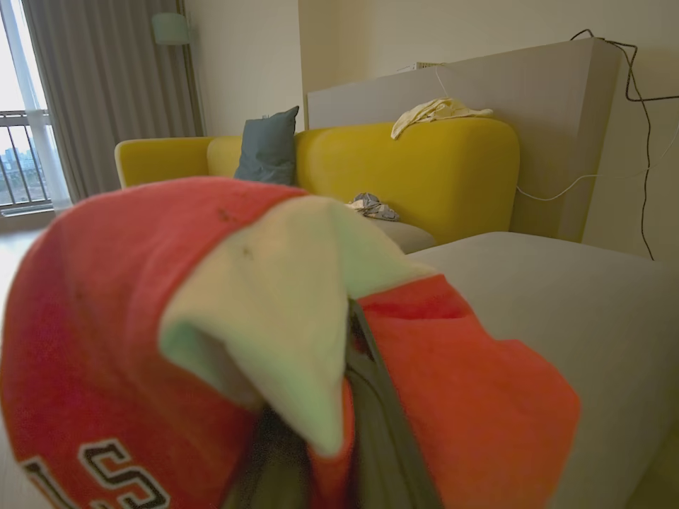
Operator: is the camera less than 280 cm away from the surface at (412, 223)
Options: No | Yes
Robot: Yes
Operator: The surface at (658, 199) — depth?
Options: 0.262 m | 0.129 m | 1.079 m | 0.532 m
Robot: 1.079 m
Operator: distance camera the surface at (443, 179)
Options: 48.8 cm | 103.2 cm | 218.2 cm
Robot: 103.2 cm
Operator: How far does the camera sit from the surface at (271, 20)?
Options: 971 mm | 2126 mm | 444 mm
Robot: 2126 mm
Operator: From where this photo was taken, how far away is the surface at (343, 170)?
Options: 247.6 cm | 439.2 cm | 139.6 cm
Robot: 139.6 cm
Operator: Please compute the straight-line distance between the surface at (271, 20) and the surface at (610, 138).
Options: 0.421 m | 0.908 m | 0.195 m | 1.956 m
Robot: 1.956 m
